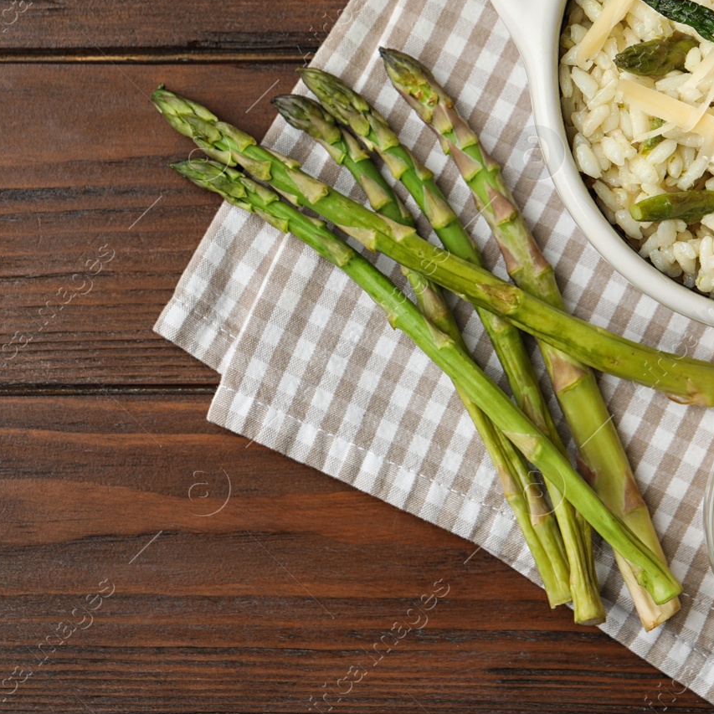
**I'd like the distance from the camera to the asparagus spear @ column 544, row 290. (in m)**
0.387 m

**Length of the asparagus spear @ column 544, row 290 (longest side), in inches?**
7.7 in

